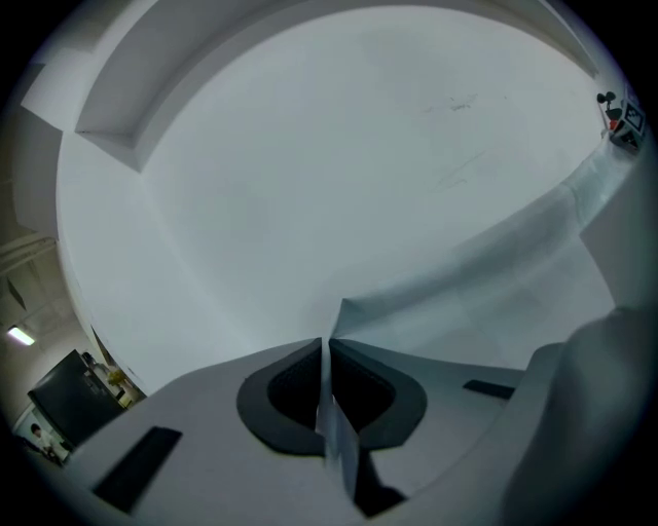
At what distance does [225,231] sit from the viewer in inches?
8.71

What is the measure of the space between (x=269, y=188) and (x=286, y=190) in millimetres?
26

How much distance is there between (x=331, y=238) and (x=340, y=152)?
12.4cm

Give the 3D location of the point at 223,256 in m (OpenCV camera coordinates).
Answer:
(-0.172, -0.011, 0.228)

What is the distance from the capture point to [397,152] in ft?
0.587

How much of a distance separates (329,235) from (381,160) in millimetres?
130

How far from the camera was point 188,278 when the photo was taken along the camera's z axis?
0.239 metres

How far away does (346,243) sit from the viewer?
209 mm

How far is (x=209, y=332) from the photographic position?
0.829 feet

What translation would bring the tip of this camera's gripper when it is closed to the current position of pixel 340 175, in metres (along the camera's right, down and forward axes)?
(0.010, -0.175, 0.086)

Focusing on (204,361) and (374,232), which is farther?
(204,361)

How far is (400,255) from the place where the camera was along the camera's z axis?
0.667 ft

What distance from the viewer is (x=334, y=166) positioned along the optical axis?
0.639 feet

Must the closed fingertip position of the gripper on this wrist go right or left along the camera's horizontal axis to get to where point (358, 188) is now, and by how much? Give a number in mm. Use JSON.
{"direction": "right", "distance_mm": 34}

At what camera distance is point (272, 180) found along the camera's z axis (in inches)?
8.03

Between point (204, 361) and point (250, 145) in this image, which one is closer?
point (250, 145)

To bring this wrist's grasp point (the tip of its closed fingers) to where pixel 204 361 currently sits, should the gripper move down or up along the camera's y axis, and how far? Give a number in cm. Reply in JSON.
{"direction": "down", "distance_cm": 17.7}

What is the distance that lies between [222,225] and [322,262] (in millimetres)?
174

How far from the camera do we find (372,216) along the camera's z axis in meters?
0.200

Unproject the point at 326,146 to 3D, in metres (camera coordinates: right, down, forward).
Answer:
(-0.001, -0.164, 0.187)

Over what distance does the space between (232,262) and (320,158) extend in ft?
0.680

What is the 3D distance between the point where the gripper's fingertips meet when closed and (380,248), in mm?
138

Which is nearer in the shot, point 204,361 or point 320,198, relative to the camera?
point 320,198

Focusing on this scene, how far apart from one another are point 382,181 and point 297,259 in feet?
0.530

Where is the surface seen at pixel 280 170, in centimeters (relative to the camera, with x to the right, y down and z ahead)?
(-6.8, -13.5, 19.9)
